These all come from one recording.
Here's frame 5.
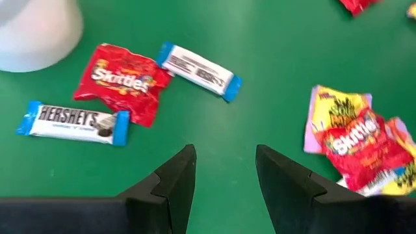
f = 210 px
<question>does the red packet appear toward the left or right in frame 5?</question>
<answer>Left</answer>
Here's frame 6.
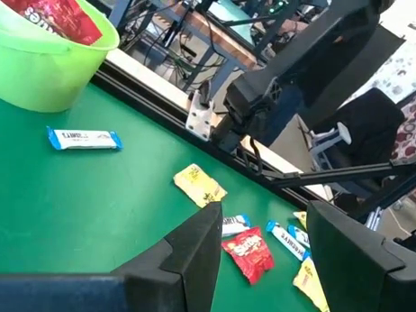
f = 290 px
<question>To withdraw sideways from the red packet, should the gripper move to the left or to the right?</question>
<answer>Right</answer>
